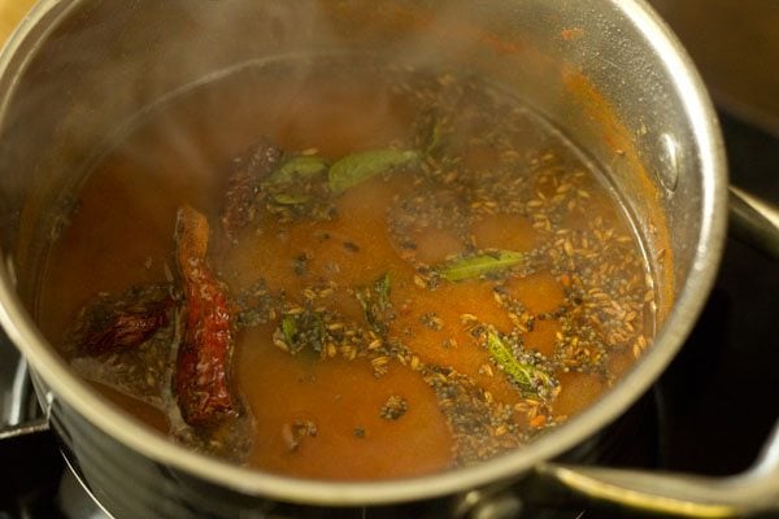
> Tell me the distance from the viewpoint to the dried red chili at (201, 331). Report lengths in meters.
Approx. 0.343 m
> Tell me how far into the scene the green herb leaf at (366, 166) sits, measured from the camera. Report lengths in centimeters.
Approx. 38.8 cm
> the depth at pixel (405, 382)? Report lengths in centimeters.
Approx. 34.4 cm
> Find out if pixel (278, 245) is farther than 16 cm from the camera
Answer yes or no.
Yes
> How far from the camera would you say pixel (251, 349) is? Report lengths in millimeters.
Approx. 347 mm
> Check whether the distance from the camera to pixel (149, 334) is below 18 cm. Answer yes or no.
No
